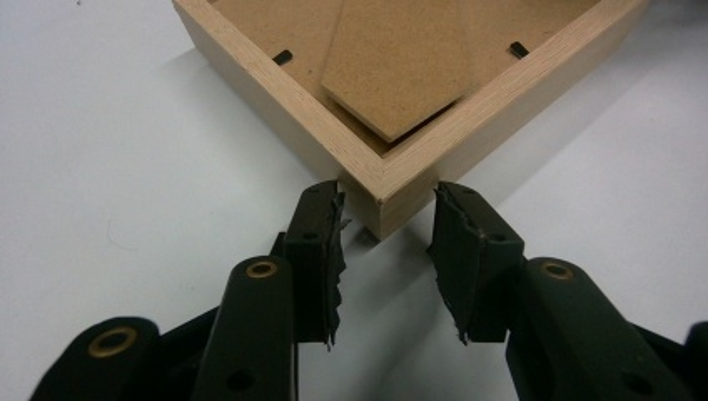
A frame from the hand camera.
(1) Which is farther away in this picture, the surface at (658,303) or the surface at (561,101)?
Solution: surface at (561,101)
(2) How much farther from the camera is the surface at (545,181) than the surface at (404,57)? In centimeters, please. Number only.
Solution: 2.4
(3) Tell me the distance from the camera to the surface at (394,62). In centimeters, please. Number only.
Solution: 9.5
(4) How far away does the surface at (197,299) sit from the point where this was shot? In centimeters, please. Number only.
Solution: 10.8
